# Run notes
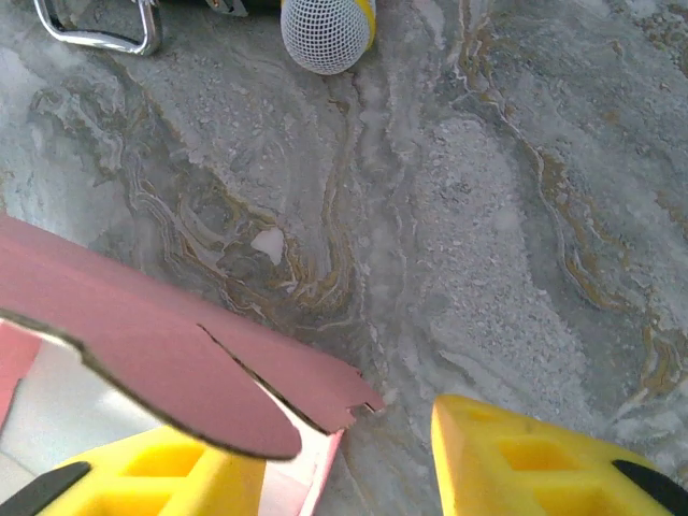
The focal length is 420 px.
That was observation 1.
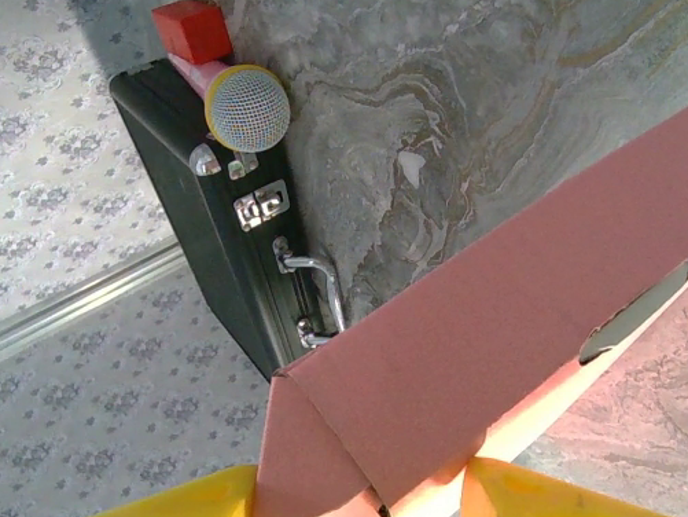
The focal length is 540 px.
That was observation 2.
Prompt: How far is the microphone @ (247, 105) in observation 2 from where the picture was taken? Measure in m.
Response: 0.316

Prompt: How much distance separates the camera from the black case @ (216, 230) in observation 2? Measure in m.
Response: 0.397

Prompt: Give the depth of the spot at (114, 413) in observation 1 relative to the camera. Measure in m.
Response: 0.239

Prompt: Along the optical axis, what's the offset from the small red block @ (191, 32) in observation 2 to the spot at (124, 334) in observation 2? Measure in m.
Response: 0.463

